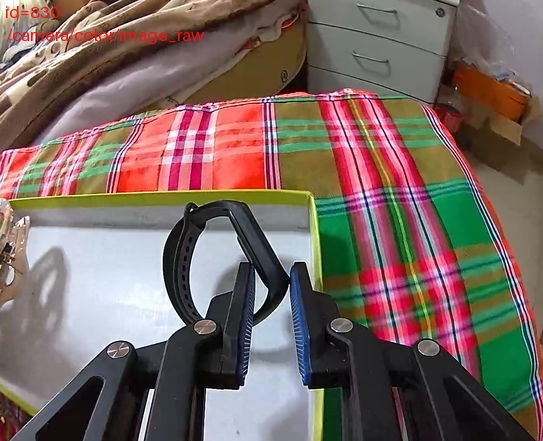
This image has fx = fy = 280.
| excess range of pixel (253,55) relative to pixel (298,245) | 17.1 in |
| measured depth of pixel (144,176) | 8.2 in |
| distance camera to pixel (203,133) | 9.1 in |
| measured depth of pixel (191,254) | 5.4 in |
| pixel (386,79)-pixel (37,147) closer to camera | Pixel (37,147) |
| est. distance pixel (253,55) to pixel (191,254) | 24.8 in |
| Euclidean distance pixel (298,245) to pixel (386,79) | 26.4 in |
